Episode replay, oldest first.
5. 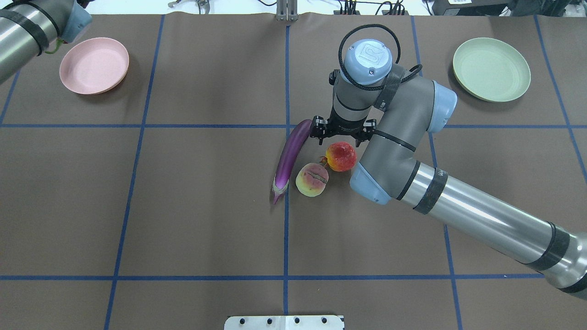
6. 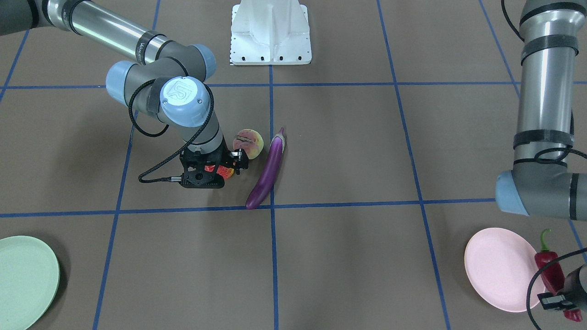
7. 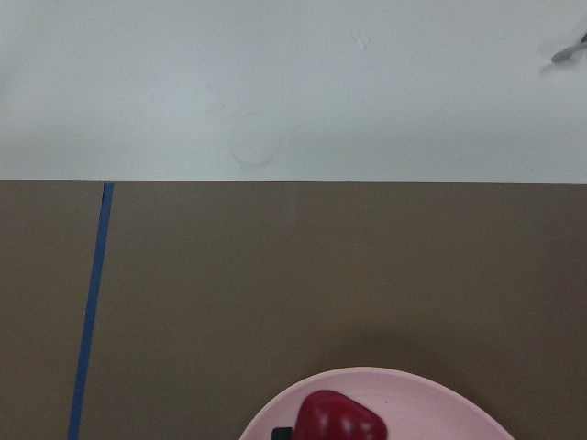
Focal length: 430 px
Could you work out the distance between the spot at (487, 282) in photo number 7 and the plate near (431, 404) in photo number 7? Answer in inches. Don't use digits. Three inches
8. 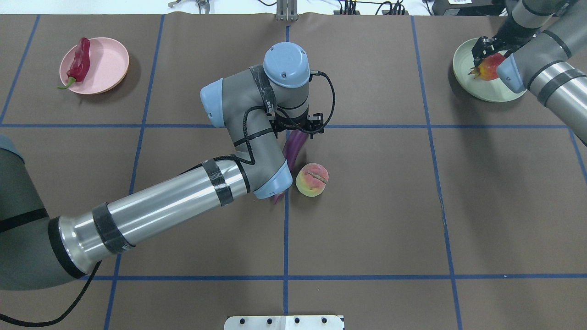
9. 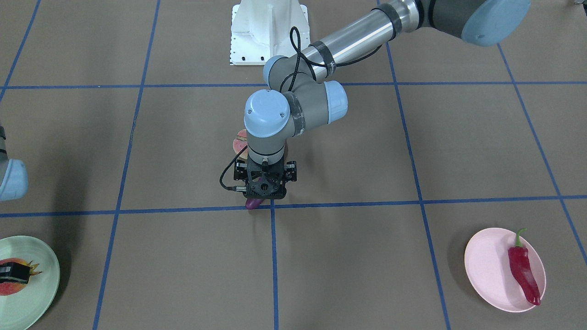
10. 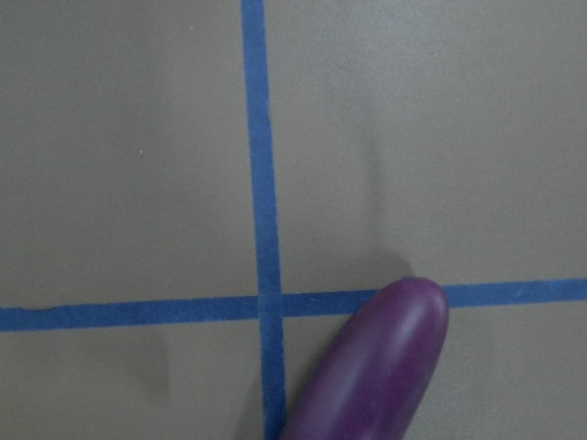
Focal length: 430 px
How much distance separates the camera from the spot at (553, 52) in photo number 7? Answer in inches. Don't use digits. Fifteen inches
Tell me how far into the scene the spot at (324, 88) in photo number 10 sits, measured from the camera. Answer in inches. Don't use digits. Seven inches
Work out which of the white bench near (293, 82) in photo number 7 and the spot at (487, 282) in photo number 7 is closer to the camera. The spot at (487, 282) in photo number 7
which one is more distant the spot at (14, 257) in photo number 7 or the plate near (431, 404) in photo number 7 The spot at (14, 257) in photo number 7
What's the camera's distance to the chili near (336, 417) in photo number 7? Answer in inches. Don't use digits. Ten inches
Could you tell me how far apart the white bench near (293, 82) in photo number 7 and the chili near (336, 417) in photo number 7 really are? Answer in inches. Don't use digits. Thirteen inches
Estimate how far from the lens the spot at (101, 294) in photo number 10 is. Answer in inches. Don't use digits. Seven inches
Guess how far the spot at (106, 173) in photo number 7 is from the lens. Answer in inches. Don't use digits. Twenty inches
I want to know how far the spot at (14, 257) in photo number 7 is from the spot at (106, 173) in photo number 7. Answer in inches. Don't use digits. Six inches
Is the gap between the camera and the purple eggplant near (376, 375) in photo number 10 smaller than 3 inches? No
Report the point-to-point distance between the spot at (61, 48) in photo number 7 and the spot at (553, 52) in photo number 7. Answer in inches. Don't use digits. Twenty-two inches
